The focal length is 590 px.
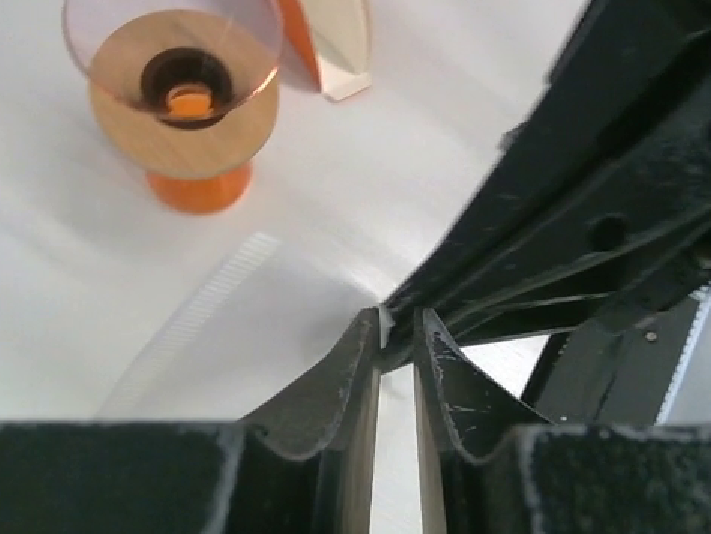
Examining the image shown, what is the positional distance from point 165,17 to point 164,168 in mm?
103

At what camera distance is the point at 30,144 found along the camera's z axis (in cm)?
50.3

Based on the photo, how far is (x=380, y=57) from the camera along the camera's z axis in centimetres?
58.8

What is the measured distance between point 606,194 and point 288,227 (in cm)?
41.5

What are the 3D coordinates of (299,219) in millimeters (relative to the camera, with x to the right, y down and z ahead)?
(-50, -43, 533)

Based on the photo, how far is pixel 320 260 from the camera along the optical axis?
0.528 metres

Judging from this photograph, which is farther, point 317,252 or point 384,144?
point 384,144

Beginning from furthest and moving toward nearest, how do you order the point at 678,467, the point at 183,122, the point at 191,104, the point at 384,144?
1. the point at 384,144
2. the point at 191,104
3. the point at 183,122
4. the point at 678,467

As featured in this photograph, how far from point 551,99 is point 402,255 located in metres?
0.407

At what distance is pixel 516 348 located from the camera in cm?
54.7

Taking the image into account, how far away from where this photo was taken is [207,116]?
1.204ft

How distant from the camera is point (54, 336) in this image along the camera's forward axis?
47.3 centimetres

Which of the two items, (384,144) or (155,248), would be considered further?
(384,144)

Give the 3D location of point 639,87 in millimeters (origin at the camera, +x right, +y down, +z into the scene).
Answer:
(62, -39, 121)

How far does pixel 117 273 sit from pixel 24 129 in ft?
0.479

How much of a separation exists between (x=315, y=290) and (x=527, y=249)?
386 mm

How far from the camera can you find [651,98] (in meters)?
0.122

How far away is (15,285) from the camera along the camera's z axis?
0.476 meters

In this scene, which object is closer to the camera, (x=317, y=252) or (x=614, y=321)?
(x=614, y=321)

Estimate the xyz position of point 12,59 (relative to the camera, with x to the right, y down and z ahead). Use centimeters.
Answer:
(-29.2, -17.8, 51.7)

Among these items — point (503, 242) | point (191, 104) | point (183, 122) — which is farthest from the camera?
point (191, 104)

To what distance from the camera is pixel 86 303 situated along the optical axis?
483 mm

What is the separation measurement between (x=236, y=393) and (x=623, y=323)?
1.183 feet
